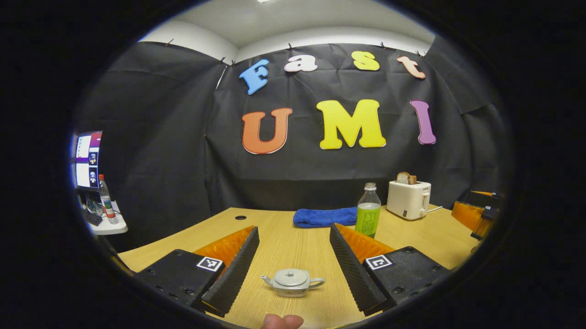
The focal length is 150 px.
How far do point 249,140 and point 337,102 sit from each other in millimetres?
528

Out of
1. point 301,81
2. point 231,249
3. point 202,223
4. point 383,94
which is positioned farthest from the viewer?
point 301,81

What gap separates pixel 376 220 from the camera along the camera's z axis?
27.2cm

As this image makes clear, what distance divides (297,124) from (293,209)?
0.488m

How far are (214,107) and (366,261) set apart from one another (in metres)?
1.096

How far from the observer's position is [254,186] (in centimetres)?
72.7

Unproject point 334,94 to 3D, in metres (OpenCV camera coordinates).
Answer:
(0.222, -0.446, 0.672)

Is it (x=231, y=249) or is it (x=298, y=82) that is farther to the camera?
(x=298, y=82)

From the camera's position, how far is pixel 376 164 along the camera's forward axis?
1.991 ft

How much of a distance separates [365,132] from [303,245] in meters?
0.603

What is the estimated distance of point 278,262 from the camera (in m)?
0.274

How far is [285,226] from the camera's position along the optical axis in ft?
1.671

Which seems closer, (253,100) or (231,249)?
(231,249)

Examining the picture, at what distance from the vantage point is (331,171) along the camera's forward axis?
64.9 cm

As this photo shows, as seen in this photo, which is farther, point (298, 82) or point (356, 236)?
point (298, 82)

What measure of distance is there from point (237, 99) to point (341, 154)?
76.2cm

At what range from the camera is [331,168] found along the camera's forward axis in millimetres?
649

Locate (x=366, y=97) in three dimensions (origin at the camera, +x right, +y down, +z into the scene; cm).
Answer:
(39.3, -43.1, 62.5)

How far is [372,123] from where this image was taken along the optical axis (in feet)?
2.006

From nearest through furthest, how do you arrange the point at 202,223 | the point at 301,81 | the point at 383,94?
1. the point at 202,223
2. the point at 383,94
3. the point at 301,81

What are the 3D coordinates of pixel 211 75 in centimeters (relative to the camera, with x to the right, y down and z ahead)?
(-62.8, -80.6, 77.1)

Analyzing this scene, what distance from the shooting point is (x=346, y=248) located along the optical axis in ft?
0.311

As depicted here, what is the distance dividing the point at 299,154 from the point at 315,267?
1.809 ft
